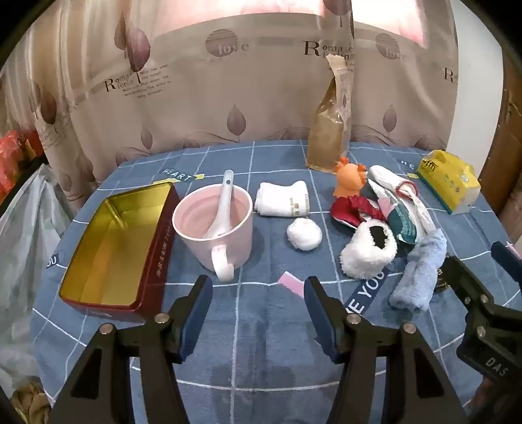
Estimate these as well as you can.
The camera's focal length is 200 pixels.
**If you extend the line from the white fluffy ball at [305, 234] through the pink mug beyond the pink mug, does it keep heading left or right horizontally?**
left

**In a photo editor, should I drag the orange plush toy left or right to bring it horizontally closer to the pink mug?**
left

**Suppose a robot drags the orange plush toy a little to the right. Relative to the image, is that away from the centre or toward the centre?**
away from the centre

